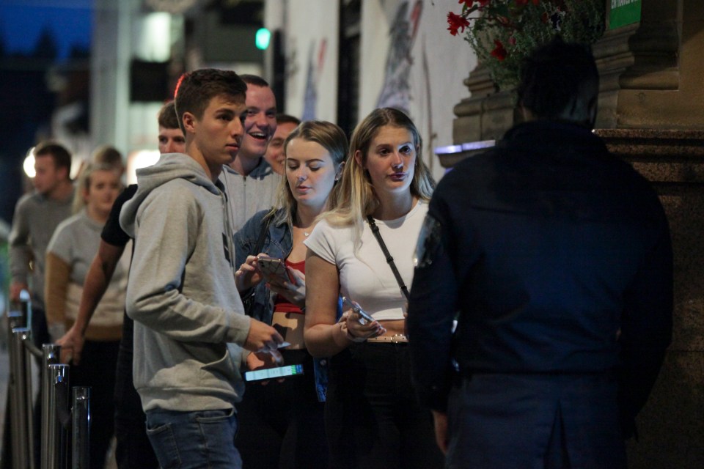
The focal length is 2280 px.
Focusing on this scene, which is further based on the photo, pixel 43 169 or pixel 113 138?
pixel 113 138

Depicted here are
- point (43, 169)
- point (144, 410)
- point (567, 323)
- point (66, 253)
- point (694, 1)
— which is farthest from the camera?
point (43, 169)

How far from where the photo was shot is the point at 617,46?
9227 mm

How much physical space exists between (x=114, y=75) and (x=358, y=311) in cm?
7068

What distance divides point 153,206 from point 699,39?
2.74 meters

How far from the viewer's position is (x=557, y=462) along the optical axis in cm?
605

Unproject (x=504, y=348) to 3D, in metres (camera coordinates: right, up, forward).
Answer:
(0.40, -0.30, 6.01)

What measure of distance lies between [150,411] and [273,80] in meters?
20.4

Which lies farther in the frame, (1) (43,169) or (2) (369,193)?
(1) (43,169)

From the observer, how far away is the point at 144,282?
7.31 m

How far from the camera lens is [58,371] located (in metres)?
9.05

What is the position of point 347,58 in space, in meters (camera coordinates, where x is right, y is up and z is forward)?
(-0.04, 1.78, 22.97)

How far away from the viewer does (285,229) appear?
9836mm

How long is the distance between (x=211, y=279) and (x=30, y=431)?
4.84 m

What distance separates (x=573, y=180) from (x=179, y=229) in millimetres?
1734

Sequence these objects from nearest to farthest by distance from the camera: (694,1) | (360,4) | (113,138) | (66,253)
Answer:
(694,1), (66,253), (360,4), (113,138)

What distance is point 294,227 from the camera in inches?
391

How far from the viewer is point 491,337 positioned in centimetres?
606

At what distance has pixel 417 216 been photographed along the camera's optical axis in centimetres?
885

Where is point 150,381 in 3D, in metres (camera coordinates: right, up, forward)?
(-0.67, -0.49, 7.60)

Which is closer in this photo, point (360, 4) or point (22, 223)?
point (22, 223)

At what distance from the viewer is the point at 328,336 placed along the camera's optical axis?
8.27 m

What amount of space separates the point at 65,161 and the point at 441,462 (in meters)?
9.53
